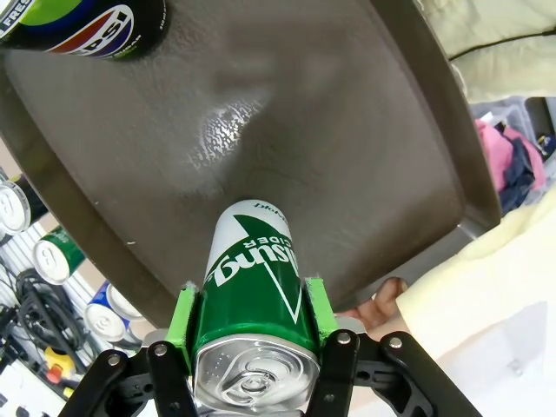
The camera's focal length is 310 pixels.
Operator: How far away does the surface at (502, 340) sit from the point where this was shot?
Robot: 1258 mm
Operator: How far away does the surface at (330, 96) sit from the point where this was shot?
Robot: 218 mm
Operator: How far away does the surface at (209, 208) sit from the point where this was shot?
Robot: 244 mm
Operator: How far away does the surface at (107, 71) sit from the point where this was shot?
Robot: 195 mm
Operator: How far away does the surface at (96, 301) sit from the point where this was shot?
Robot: 284 mm
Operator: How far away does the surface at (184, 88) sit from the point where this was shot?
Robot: 207 mm
